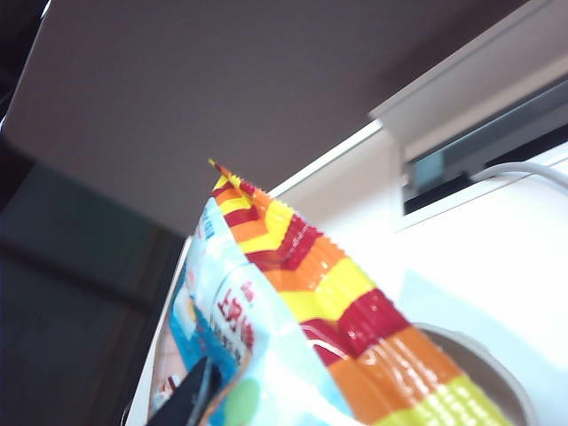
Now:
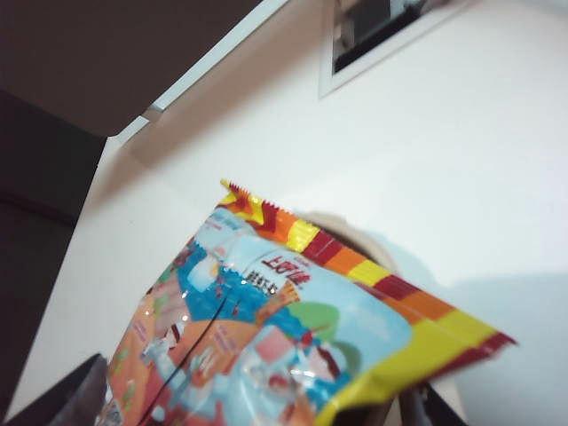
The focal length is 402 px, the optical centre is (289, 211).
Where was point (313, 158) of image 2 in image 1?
[394, 283]
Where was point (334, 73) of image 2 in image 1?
[404, 214]
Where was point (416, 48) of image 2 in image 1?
[474, 205]
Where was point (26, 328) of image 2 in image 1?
[77, 402]
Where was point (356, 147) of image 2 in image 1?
[431, 279]
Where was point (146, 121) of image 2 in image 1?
hidden
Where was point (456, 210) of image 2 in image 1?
[518, 344]
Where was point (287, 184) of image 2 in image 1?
hidden
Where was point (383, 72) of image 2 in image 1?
[448, 220]
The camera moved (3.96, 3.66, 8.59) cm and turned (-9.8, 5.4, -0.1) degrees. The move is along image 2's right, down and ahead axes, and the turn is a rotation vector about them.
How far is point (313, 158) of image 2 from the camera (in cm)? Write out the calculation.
In image 1: (394, 283)
Lens distortion: small
Corrected for the turn = (394, 283) rotated by (9.8, -5.4, 0.1) degrees = (353, 213)
Parallax in y = 213 - 158 = 55 px
Pixels from centre = 213 - 211 = 2 px
Depth = (focal length × move down - pixels from centre × move ahead) / parallax = (402 × 3.66 - 2 × 8.59) / 55 = (1471.32 - 17.18) / 55 = 1454.14 / 55 = 26.4 cm
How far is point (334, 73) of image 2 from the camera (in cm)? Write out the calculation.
In image 1: (404, 214)
Lens distortion: small
Corrected for the turn = (404, 214) rotated by (9.8, -5.4, 0.1) degrees = (365, 145)
Parallax in y = 145 - 73 = 72 px
Pixels from centre = 145 - 211 = -66 px
Depth = (focal length × move down - pixels from centre × move ahead) / parallax = (402 × 3.66 - (-66) × 8.59) / 72 = (1471.32 - (-566.94)) / 72 = 2038.26 / 72 = 28.3 cm
